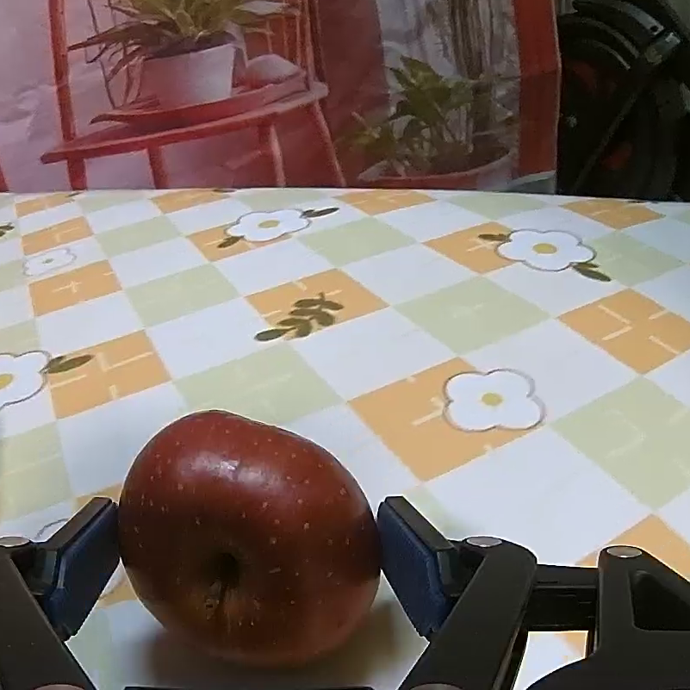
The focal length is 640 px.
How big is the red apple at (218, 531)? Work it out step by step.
Actual span ≈ 5.7 cm
Edge pixels: (119, 498), (377, 584)
Span in the image = √((377 − 119)² + (584 − 498)²) = 272 px
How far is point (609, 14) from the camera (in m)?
0.95
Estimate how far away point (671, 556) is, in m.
0.16
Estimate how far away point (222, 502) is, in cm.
12.1
